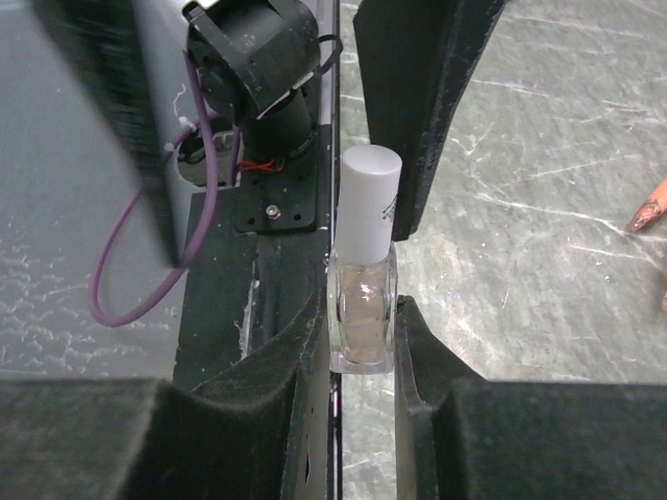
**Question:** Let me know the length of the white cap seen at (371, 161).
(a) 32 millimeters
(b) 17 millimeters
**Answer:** a

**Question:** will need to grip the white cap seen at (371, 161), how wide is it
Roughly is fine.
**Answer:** 15 millimeters

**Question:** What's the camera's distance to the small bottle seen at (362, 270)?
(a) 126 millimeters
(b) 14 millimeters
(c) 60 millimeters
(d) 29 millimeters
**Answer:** a

